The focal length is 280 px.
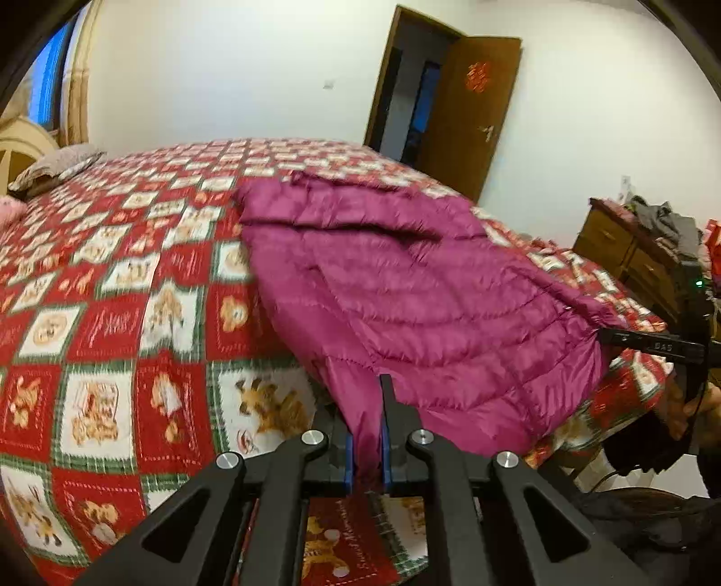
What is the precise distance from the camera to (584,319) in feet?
0.753

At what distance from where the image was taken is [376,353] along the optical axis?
19.1 cm

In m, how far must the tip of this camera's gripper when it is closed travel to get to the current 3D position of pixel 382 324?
0.083

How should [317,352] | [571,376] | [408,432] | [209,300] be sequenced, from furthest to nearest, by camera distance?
[209,300] > [571,376] > [317,352] > [408,432]

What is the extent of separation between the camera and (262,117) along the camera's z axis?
1611mm

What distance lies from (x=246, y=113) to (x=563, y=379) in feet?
7.443

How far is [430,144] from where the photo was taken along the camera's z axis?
7.414ft

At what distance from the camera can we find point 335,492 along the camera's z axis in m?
0.066

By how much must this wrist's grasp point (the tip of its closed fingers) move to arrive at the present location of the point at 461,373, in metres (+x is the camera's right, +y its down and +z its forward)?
(0.069, 0.009, 0.056)

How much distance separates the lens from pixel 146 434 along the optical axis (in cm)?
13.6

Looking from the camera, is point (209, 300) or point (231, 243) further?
point (231, 243)

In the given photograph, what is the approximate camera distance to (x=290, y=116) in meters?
1.707

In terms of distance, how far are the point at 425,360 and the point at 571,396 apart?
5.20 inches

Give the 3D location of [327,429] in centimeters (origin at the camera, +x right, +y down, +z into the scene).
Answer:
(-1.2, 3.9, 8.6)

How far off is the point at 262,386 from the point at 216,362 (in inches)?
1.77

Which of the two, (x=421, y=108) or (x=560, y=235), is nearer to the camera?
(x=560, y=235)

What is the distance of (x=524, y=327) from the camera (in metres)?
0.238

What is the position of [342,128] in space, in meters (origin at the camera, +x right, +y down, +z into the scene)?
(-0.180, -1.524, 1.968)

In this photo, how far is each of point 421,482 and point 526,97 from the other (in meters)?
2.359

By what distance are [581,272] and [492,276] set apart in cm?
38.7

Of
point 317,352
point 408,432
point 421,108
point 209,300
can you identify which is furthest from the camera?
point 421,108

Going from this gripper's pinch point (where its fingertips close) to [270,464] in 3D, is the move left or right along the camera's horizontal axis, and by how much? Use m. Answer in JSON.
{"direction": "left", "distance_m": 0.026}

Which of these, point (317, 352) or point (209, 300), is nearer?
point (317, 352)

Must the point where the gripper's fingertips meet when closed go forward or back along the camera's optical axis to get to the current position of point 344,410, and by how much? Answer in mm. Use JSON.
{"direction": "back", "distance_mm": 38}

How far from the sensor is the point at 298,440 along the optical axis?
7.5 cm

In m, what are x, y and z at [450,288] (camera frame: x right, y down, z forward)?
(0.087, -0.023, 0.272)

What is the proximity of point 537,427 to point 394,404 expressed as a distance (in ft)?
0.468
